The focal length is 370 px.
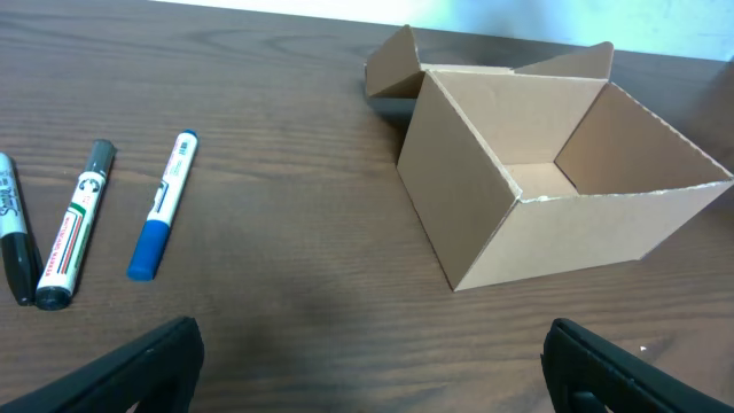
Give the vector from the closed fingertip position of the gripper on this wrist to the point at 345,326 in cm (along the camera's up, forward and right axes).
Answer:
(-4.1, 14.0, -1.4)

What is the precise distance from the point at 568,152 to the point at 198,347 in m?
0.396

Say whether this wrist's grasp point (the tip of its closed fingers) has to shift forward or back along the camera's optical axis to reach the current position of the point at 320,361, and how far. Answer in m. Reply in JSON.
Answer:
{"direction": "forward", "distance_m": 0.122}

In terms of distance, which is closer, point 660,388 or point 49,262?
point 660,388

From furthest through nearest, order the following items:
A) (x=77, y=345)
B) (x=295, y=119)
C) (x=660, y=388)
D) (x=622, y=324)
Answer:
(x=295, y=119)
(x=622, y=324)
(x=77, y=345)
(x=660, y=388)

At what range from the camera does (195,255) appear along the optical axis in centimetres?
24.8

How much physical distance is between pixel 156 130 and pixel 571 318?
1.217ft

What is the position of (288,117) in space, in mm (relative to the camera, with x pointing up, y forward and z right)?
(90, 374, -81)

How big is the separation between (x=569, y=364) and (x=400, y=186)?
258mm

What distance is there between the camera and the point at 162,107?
1.136ft

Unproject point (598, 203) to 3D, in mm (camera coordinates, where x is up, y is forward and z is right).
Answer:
(2, 222, 137)

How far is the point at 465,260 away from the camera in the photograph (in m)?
0.252

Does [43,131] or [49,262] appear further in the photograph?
[43,131]

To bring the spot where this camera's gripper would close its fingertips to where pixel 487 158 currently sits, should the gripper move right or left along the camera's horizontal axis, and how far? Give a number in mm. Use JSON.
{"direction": "right", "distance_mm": 71}

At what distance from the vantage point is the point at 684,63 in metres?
0.752

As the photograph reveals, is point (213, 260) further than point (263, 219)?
No

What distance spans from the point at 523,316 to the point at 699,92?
26.55 inches

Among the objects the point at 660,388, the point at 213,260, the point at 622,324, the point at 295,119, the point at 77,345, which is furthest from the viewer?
the point at 295,119

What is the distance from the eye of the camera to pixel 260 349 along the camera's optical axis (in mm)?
216

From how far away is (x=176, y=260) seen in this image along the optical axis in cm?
24.3

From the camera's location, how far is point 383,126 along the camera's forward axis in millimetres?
394

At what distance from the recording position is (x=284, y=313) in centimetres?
23.3

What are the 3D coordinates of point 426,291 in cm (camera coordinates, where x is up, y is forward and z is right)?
(-6.0, 26.4, 4.0)

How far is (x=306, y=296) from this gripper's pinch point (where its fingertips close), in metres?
0.157

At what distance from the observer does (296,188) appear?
0.309m

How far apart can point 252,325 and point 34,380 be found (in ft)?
0.347

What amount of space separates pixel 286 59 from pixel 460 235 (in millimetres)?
329
